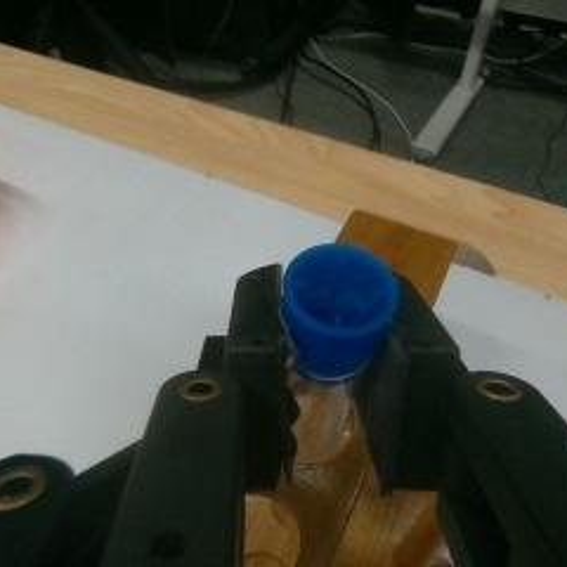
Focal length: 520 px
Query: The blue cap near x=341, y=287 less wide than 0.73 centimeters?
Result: No.
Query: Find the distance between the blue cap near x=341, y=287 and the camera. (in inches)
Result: Roughly 3.4 inches.
